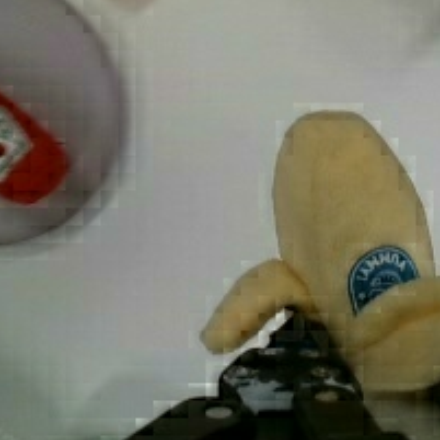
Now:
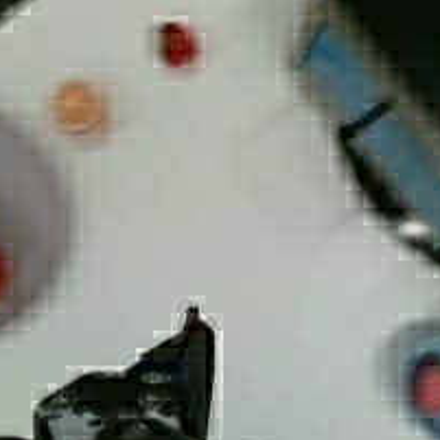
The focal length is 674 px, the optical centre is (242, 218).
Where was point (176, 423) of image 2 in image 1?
on the gripper
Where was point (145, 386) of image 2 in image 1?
on the gripper
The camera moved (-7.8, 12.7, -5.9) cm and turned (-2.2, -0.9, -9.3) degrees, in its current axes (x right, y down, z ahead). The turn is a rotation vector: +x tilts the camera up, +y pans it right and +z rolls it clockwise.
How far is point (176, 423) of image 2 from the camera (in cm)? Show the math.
Same point in image 1: it moves with the camera, so can't triangulate
Estimated depth ≈ 11.0 cm
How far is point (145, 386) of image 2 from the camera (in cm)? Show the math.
Same point in image 1: it moves with the camera, so can't triangulate
Estimated depth ≈ 12.1 cm
